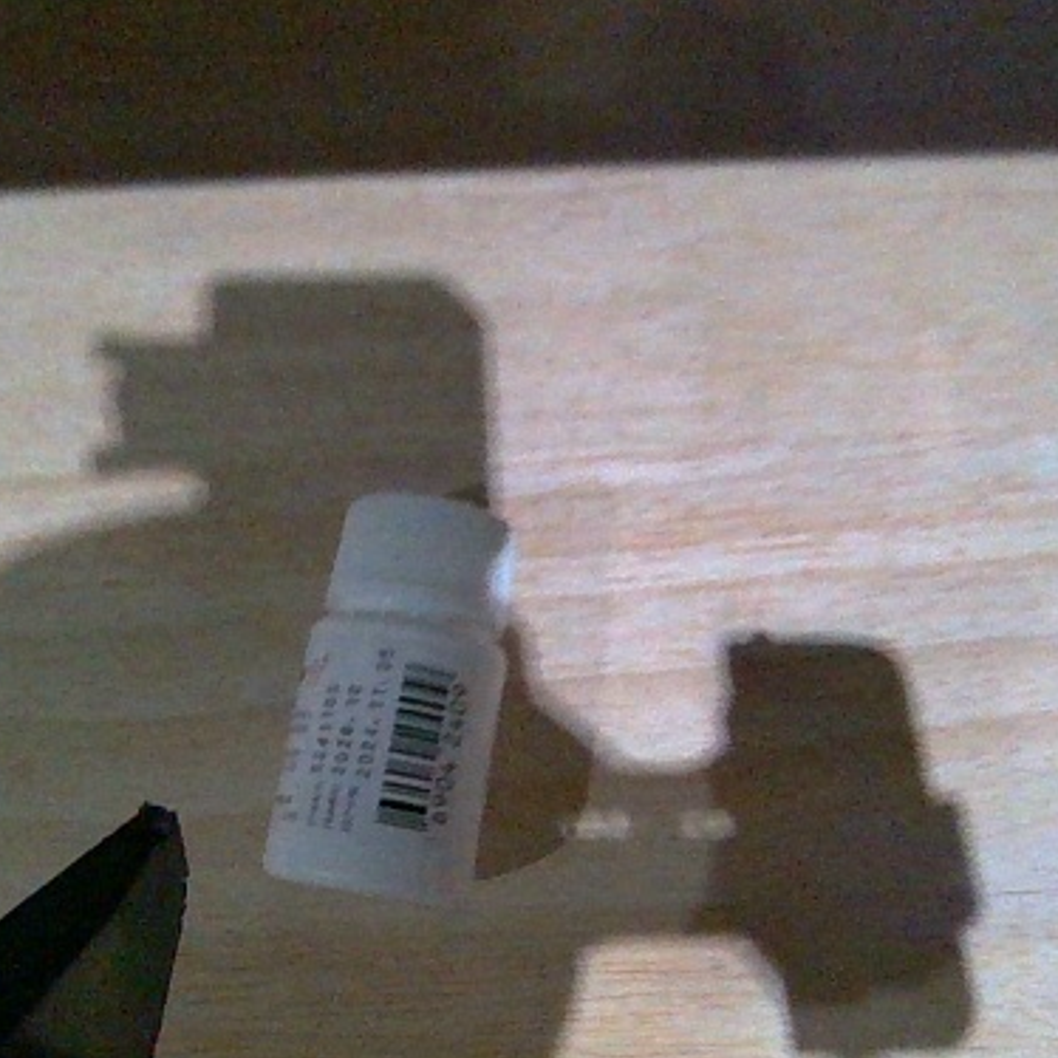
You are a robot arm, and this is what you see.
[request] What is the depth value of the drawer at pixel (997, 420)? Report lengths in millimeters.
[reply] 198
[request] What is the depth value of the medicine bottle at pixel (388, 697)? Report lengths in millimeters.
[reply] 153
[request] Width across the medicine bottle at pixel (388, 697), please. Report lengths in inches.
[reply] 1.1
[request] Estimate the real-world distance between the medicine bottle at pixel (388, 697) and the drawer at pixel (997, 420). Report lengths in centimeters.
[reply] 11.9
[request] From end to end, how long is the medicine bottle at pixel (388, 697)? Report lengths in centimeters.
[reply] 5.6
